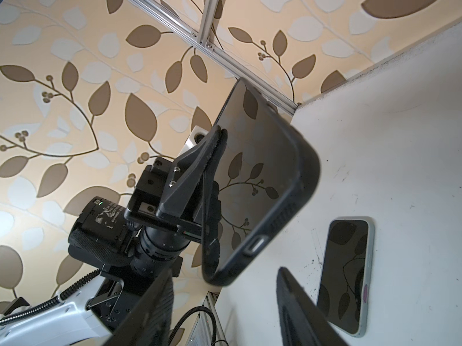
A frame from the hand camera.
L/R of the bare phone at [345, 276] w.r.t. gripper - Right
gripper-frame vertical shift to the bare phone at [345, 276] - Down: 18 centimeters
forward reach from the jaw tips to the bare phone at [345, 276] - 13 centimeters
